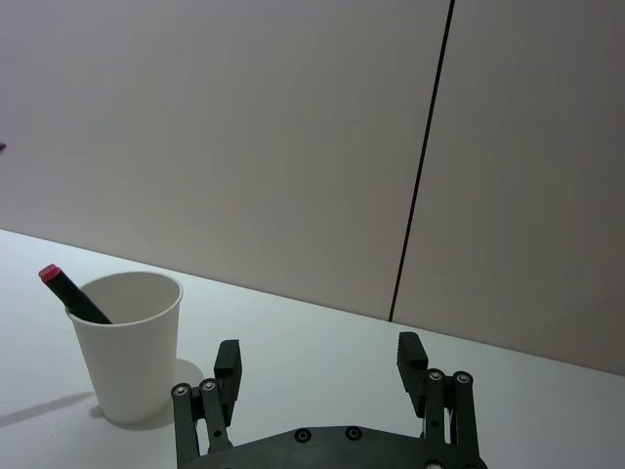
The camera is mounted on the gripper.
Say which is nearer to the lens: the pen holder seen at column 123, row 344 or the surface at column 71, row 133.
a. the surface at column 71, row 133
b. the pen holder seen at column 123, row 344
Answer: b. the pen holder seen at column 123, row 344
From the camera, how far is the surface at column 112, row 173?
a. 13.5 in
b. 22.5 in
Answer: b. 22.5 in
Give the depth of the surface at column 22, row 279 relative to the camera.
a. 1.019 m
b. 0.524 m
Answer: b. 0.524 m
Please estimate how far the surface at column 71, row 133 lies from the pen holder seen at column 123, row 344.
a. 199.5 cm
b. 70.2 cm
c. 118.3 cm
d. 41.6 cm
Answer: d. 41.6 cm
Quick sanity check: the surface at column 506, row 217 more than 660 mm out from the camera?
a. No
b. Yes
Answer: a. No
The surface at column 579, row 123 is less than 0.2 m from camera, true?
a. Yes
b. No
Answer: b. No
